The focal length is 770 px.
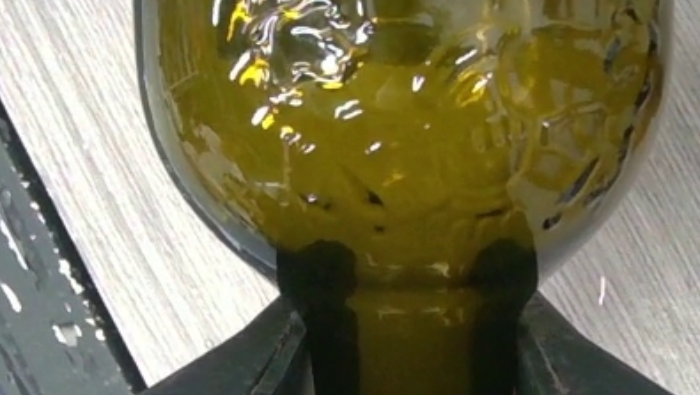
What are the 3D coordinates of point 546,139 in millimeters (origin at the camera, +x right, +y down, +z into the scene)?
(27, -8, 101)

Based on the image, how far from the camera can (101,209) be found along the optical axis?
31.1 cm

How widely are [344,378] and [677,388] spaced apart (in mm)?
178

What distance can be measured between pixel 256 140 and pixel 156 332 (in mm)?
220

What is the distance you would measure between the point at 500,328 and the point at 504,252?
13 millimetres

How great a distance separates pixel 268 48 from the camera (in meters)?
0.103

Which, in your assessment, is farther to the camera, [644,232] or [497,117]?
[644,232]

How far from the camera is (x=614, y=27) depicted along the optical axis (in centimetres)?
10.2

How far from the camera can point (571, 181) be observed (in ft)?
0.343

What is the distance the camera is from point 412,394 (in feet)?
0.364

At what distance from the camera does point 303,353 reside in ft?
0.364

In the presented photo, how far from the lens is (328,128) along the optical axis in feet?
0.335

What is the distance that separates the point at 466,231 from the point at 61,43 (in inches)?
9.88

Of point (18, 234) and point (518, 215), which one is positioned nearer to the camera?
point (518, 215)

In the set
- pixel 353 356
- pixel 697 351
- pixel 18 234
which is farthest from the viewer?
pixel 18 234

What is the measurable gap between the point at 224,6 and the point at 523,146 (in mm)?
45

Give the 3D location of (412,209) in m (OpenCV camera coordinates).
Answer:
(0.009, 0.002, 0.103)

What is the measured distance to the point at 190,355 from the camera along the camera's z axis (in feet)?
1.001

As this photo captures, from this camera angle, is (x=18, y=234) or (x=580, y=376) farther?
(x=18, y=234)

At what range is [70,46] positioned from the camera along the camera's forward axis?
0.309m

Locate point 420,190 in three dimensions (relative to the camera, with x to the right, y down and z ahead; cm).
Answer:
(1.0, -0.1, 10.2)

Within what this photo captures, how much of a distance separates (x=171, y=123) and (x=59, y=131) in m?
0.217

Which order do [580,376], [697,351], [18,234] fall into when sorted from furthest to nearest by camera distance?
[18,234] → [697,351] → [580,376]
